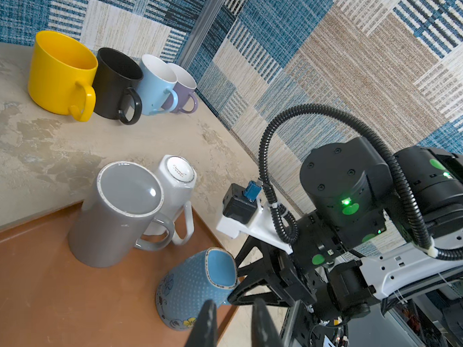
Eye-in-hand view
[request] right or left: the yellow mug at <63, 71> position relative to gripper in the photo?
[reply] left
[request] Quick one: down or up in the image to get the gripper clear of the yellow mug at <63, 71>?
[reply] down
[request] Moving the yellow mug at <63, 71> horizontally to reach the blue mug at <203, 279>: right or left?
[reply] right
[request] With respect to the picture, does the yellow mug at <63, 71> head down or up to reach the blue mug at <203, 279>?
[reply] down
